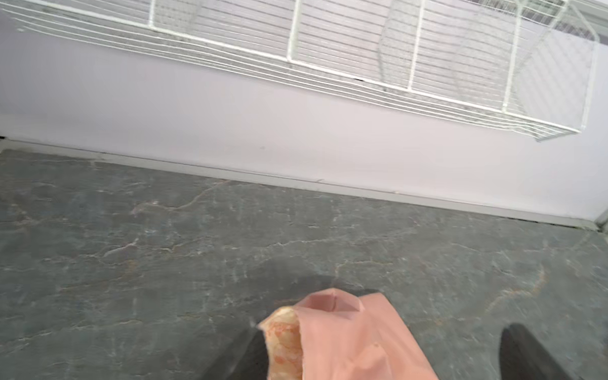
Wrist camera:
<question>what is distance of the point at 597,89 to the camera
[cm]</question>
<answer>46.9</answer>
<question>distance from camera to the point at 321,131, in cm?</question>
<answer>58.0</answer>
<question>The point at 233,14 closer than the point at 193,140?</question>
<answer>Yep</answer>
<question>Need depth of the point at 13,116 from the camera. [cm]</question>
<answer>59.5</answer>
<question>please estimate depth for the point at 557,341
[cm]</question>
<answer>49.8</answer>
